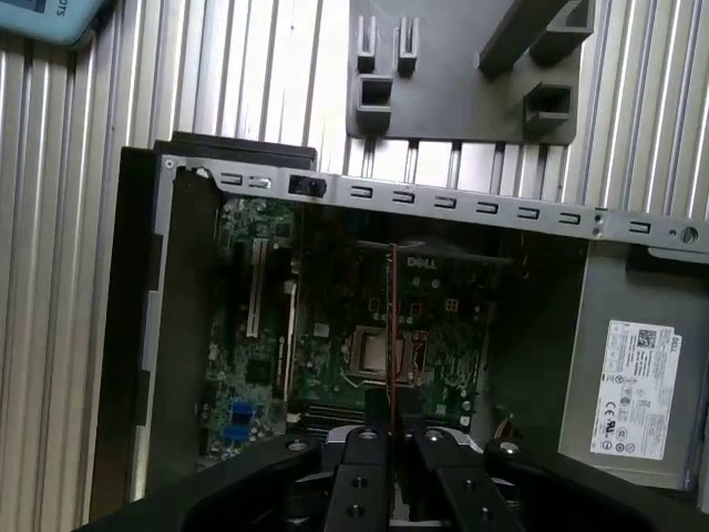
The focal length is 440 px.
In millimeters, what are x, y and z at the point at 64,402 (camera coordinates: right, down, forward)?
(-275, 125, 410)

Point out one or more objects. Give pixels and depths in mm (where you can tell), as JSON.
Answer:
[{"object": "ram stick", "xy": [392, 323]}, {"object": "motherboard", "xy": [432, 310], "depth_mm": 392}]

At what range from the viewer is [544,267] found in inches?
11.84

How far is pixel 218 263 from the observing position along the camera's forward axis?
1.272 ft

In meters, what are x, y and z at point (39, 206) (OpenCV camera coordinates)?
(-0.293, -0.059, 0.401)

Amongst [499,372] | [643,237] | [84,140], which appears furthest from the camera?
[84,140]

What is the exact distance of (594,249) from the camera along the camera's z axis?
0.245 metres

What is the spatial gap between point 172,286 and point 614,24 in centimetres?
43.0

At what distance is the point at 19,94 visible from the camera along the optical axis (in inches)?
15.49

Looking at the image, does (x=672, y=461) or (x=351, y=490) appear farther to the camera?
(x=672, y=461)

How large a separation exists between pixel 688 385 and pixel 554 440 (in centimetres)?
8.2

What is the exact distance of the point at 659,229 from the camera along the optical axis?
0.230 m

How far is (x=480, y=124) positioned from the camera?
1.276 ft

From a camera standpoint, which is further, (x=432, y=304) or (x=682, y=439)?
(x=432, y=304)

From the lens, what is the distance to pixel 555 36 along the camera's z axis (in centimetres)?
35.3

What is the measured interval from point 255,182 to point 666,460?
0.928 ft

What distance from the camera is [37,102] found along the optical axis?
394 mm

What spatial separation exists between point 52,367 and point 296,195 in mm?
336
